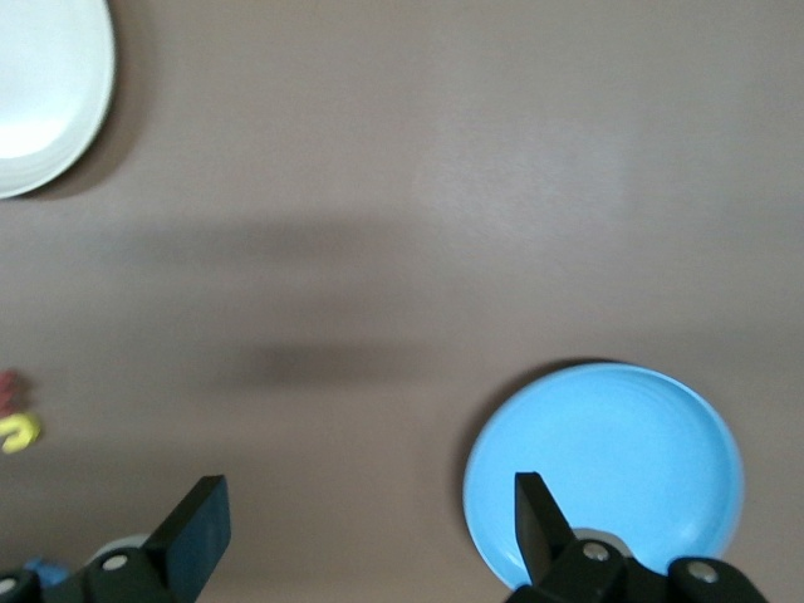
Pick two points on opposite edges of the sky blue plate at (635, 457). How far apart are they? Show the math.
Actual size ≈ 19.5 cm
Edges: (464, 484), (739, 456)
Size in pixels = √((739 - 464)² + (484 - 456)²) = 276 px
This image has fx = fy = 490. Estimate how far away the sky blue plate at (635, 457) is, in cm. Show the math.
Depth = focal length · actual size / size in pixels = 490 · 19.5 / 276 = 34.6 cm
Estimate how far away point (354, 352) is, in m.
0.363
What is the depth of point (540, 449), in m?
0.369
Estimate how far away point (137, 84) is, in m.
0.334
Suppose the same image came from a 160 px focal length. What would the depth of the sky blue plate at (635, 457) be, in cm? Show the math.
Depth = focal length · actual size / size in pixels = 160 · 19.5 / 276 = 11.3 cm
